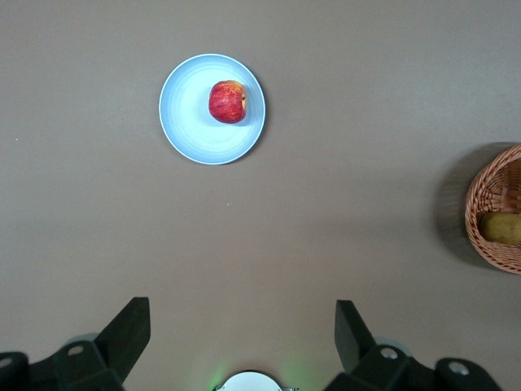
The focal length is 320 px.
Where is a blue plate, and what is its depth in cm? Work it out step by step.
Pixel: (190, 130)
Opposite edges: (212, 54), (212, 164)
Span in pixels = 164 - 54 = 110 px
Real span ≈ 20.1 cm
Depth = focal length * real span / span in pixels = 320 * 20.1 / 110 = 58.5 cm
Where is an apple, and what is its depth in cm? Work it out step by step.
Pixel: (227, 103)
Opposite edges: (227, 81), (227, 122)
Span in pixels = 122 - 81 = 41 px
Real span ≈ 6.8 cm
Depth = focal length * real span / span in pixels = 320 * 6.8 / 41 = 53.1 cm
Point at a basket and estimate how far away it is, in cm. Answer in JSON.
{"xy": [478, 237], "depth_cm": 56.4}
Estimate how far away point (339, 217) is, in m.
0.631
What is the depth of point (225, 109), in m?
0.534
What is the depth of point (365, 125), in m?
0.595
